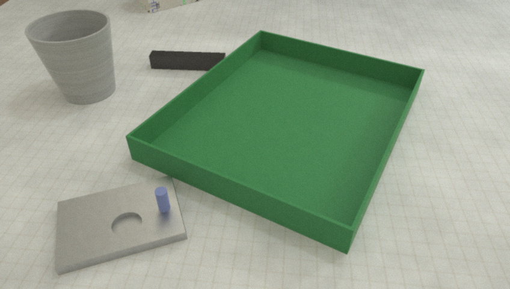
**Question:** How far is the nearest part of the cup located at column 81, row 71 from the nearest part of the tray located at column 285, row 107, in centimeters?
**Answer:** 9.9 cm

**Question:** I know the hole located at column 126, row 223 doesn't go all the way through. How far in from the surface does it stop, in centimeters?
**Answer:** 0.4 cm

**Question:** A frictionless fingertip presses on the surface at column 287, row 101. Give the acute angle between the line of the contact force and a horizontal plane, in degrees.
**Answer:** 90 degrees

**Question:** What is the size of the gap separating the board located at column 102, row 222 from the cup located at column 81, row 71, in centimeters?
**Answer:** 16.0 cm

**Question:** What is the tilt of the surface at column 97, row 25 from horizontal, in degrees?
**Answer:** 81 degrees

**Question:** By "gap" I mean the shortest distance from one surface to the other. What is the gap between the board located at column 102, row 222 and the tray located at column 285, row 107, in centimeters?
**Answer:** 0.4 cm

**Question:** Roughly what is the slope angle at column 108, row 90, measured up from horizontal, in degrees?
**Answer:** 81 degrees

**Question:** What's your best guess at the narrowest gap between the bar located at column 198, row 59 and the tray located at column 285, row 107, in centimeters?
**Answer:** 1.2 cm

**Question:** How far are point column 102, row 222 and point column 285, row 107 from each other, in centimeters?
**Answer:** 24.2 cm

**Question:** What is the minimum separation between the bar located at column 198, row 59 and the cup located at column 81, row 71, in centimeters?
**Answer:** 5.2 cm

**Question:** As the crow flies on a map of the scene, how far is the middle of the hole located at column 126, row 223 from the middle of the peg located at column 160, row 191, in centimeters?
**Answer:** 3.4 cm

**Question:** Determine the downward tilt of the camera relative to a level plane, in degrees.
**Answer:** 41 degrees

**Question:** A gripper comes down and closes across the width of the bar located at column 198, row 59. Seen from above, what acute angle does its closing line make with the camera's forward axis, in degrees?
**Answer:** 4 degrees

